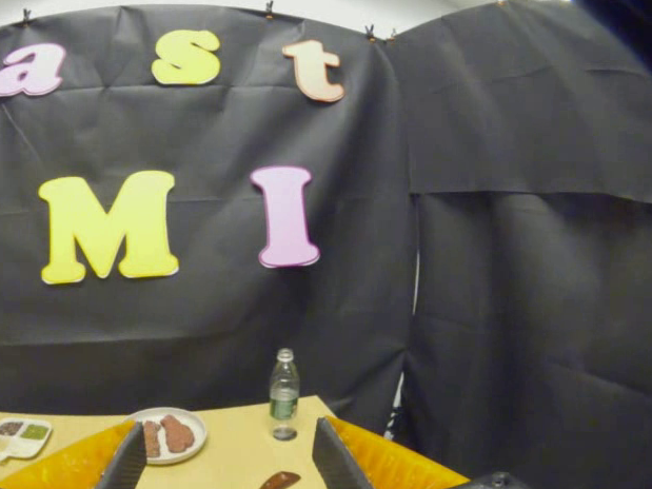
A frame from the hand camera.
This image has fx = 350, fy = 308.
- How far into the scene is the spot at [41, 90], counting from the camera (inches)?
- Approximately 23.0 in
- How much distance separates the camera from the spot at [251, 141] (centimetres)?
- Approximately 89.1 cm
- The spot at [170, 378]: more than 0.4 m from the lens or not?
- Yes
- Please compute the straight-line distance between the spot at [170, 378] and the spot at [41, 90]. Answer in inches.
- Approximately 39.1 in
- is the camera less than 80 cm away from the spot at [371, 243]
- No
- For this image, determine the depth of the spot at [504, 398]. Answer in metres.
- Approximately 0.761 m
